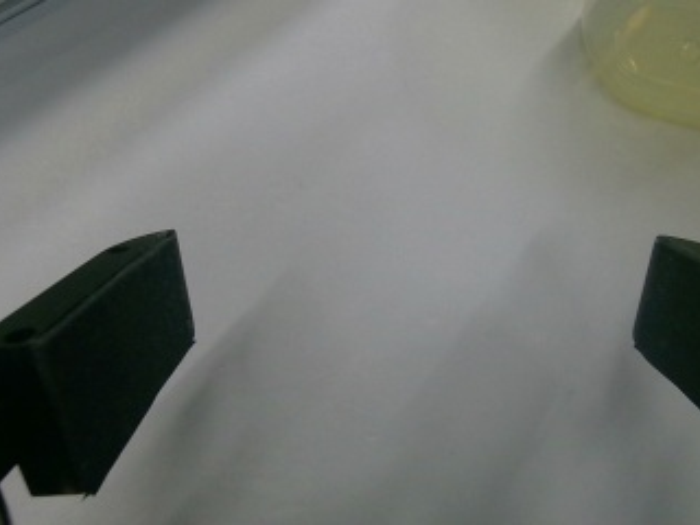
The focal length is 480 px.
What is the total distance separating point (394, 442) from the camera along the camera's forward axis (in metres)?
0.10

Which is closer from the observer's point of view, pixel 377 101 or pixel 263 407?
pixel 263 407

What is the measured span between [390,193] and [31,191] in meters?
0.10

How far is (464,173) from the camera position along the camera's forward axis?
0.14m

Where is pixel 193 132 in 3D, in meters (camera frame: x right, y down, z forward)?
(-0.046, -0.039, 0.143)

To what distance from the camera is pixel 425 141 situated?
0.463 ft

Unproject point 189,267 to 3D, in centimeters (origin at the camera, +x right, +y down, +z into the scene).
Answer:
(-4.1, 0.1, 12.4)

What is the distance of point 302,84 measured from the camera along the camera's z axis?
0.495 ft

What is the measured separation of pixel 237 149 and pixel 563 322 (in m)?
0.10

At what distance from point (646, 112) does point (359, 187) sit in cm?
9.6

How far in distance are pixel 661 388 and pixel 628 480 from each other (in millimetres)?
24

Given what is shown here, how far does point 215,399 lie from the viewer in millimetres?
110

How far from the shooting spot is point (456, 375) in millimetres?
111

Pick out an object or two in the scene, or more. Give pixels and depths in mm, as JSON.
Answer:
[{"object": "container", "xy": [698, 66], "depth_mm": 152}]

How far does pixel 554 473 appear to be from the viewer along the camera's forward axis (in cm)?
10.1

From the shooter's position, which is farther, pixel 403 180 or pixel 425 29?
pixel 425 29

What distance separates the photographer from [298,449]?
0.10 meters

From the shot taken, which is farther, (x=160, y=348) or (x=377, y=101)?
(x=377, y=101)
